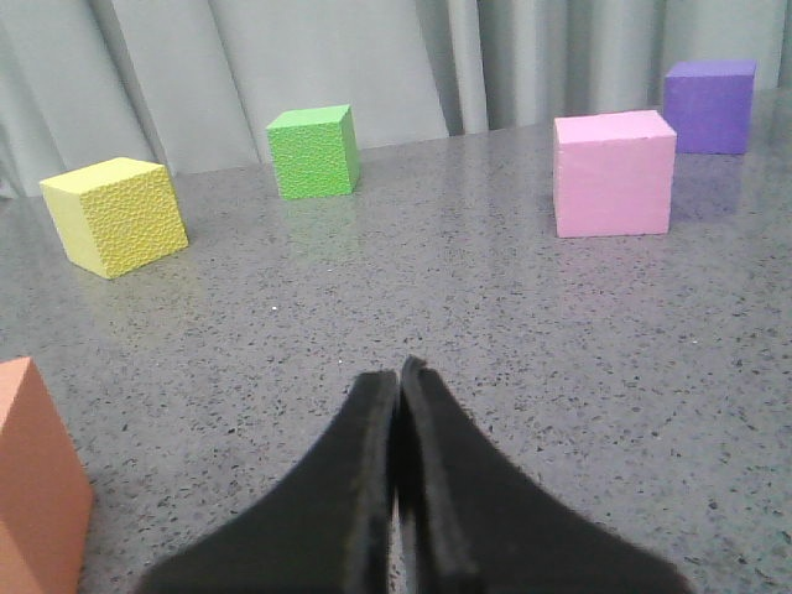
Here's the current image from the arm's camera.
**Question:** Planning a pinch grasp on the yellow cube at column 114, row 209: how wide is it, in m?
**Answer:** roughly 0.083 m

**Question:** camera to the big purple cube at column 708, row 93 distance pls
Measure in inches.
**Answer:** roughly 18.1 in

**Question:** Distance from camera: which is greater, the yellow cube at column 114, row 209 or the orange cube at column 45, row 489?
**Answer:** the yellow cube

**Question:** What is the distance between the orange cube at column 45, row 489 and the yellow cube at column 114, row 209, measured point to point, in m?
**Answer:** roughly 0.245 m

